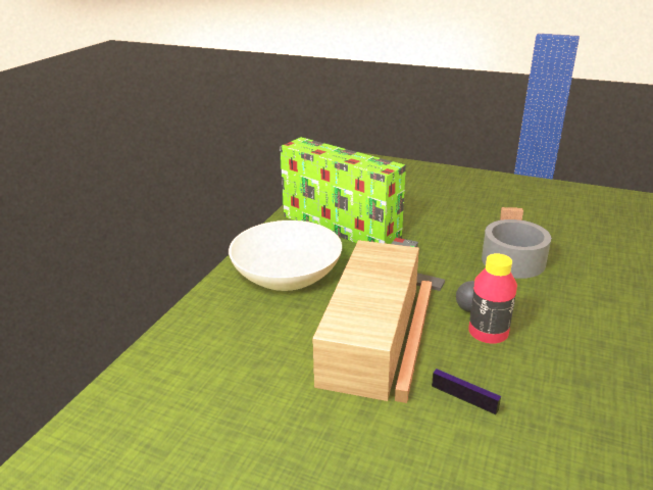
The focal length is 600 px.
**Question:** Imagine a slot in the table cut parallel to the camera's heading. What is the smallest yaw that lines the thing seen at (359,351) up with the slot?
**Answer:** 16°

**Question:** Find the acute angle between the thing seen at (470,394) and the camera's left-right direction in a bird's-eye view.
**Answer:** 36°

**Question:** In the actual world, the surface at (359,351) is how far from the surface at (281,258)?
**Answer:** 0.312 metres

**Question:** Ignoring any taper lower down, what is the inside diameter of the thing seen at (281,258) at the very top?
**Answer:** 0.160 metres

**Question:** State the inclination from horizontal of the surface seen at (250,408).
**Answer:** 0°

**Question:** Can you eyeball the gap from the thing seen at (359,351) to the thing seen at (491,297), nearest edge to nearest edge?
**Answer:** 0.079 metres

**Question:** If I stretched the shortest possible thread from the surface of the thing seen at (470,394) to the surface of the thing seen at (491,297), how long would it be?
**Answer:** 0.100 metres

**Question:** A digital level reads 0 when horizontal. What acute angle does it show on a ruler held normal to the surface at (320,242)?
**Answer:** 37°

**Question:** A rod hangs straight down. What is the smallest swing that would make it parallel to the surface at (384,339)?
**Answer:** 90°

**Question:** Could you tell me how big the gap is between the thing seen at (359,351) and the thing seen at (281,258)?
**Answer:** 0.027 metres

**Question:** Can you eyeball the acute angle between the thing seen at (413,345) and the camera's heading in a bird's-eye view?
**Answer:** 16°

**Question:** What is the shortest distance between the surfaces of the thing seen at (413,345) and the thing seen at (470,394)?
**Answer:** 0.024 metres

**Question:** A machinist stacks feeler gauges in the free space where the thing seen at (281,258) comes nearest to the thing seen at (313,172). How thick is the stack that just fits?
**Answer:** 0.052 metres

